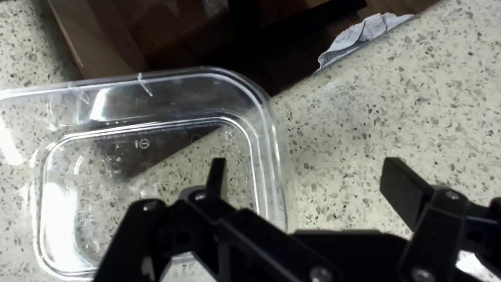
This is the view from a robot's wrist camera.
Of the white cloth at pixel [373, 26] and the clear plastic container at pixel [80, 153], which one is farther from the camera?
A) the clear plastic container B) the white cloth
B
